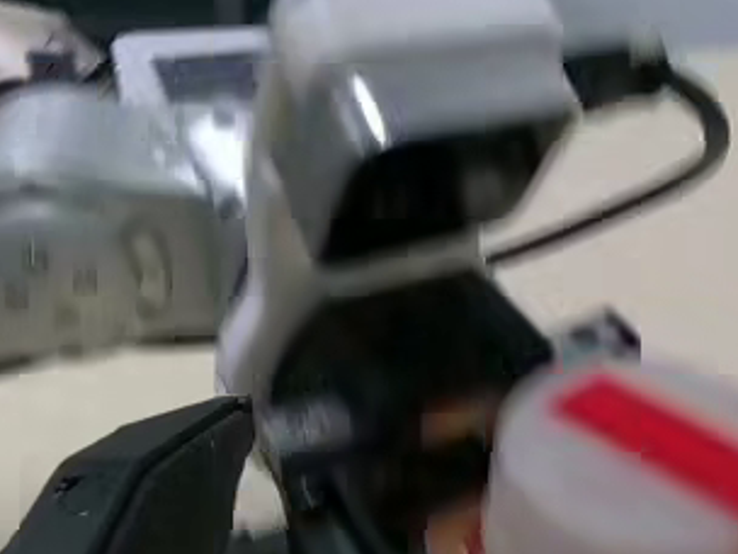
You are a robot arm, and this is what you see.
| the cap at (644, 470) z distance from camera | 5.1 in |
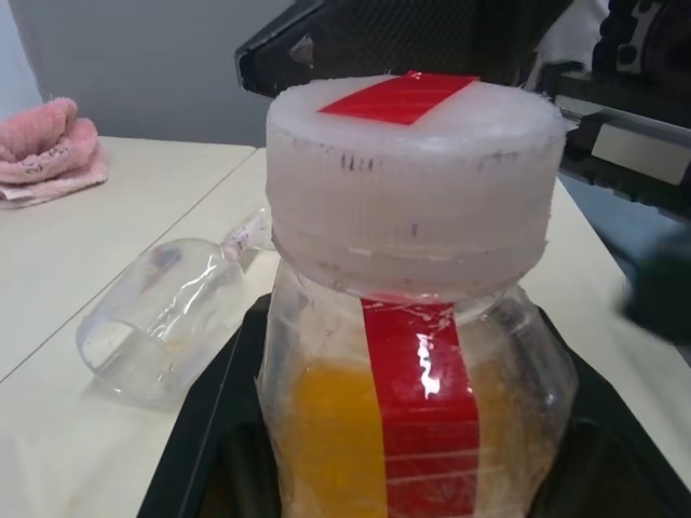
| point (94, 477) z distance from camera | 8.0 in |
